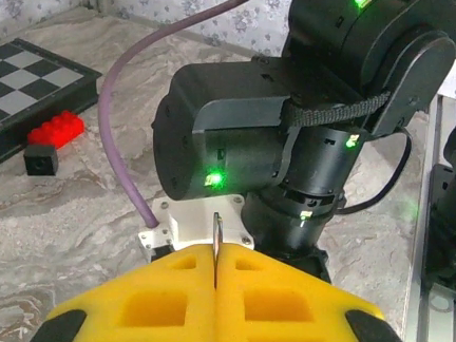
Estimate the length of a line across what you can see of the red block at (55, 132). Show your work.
True size ~ 3.4 cm
Opposite edges: (49, 122), (64, 145)
Size in pixels = sqrt((64 - 49)**2 + (145 - 122)**2) = 27 px
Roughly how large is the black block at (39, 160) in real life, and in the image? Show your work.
True size ~ 3.5 cm
Opposite edges: (24, 160), (57, 160)
Size in pixels = 57 - 24 = 33 px
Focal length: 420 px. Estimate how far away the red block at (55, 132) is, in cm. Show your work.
Depth = focal length * true size / size in pixels = 420 * 3.4 / 27 = 52.9 cm
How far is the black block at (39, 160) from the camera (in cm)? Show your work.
Depth = focal length * true size / size in pixels = 420 * 3.5 / 33 = 44.5 cm
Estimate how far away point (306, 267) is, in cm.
27.8
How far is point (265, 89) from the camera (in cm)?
20.9
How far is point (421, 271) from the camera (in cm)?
41.2
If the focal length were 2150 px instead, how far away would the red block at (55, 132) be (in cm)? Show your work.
Depth = focal length * true size / size in pixels = 2150 * 3.4 / 27 = 270.7 cm
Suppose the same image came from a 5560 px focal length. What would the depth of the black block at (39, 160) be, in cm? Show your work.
Depth = focal length * true size / size in pixels = 5560 * 3.5 / 33 = 589.7 cm
